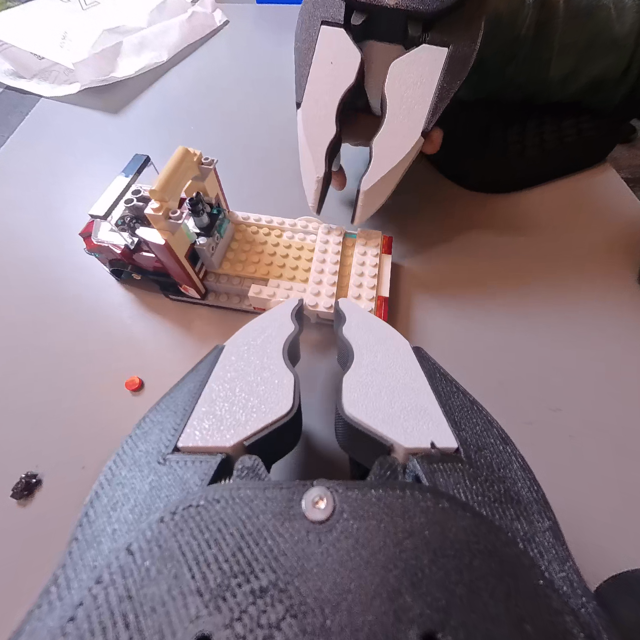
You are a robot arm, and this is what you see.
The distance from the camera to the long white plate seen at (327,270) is 16.0 cm.
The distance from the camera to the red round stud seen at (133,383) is 14.8 cm.
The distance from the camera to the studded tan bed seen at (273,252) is 16.8 cm.
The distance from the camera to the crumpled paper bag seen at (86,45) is 27.3 cm.
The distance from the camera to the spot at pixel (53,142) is 25.1 cm.
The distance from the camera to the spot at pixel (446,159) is 23.3 cm.
